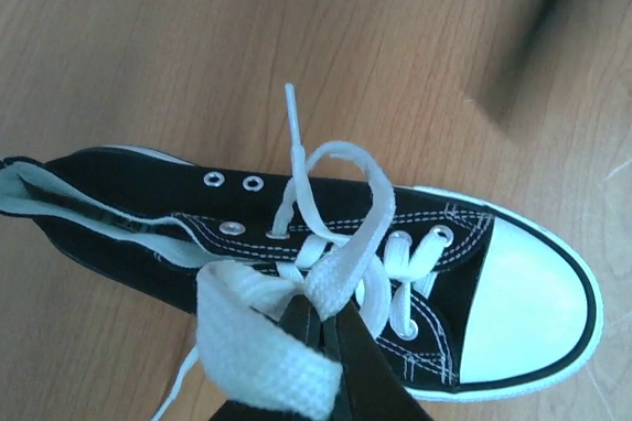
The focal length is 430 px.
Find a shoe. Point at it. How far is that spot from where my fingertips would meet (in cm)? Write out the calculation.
Where the fingertips would meet: at (322, 322), depth ≈ 9.5 cm
Shoe: at (493, 314), depth ≈ 16.8 cm
Forward = object depth − fingertip depth = 16.8 − 9.5 = 7.3 cm
Right of the fingertips ≈ 6.8 cm
Down from the fingertips ≈ 2.3 cm
Total distance = √(forward² + right² + down²) = √(7.3² + 6.8² + 2.3²) = 10.2 cm
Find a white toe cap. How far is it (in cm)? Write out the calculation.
Pixel: (527, 320)
Opposite edges: (511, 377), (547, 246)
Size in the image = √((547 − 511)² + (377 − 246)²) = 136 px
Physical size ≈ 5.3 cm
Distance from the camera = focal length × physical size ÷ size in the image = 430 × 5.3 ÷ 136 = 16.8 cm
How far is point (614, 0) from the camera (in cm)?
22.8
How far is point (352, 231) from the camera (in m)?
0.176
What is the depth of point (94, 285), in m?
0.224
